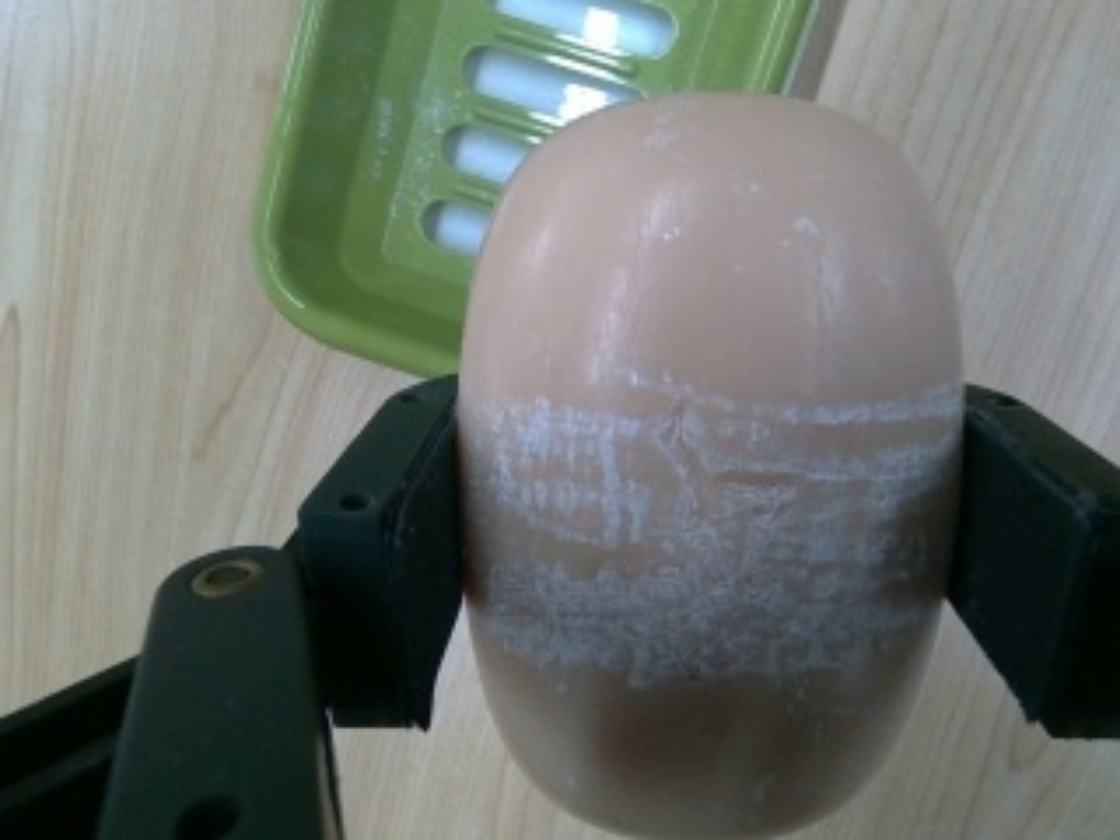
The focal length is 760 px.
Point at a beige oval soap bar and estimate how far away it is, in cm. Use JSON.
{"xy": [715, 393], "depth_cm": 6.5}
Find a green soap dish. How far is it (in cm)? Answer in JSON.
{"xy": [432, 85], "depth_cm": 16.4}
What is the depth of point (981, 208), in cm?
16.7
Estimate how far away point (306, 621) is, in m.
0.062
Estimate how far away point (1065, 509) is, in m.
0.066
